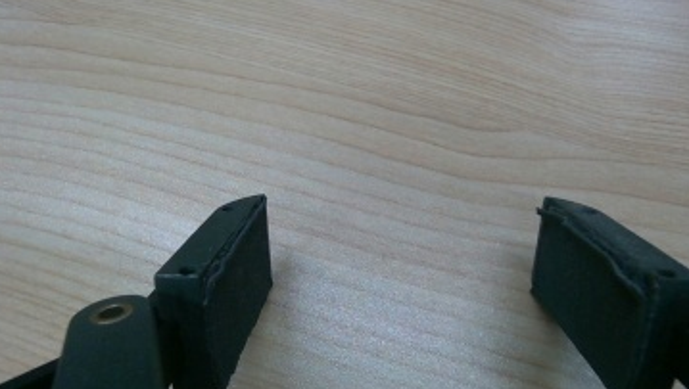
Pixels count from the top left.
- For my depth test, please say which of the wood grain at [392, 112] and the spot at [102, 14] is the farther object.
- The spot at [102, 14].
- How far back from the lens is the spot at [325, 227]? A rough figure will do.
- 115 millimeters.
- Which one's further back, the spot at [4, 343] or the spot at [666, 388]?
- The spot at [4, 343].
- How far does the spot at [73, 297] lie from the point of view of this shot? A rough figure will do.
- 108 millimeters.
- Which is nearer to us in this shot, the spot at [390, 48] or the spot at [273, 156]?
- The spot at [273, 156].
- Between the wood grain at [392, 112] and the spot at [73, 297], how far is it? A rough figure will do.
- 102 millimeters.
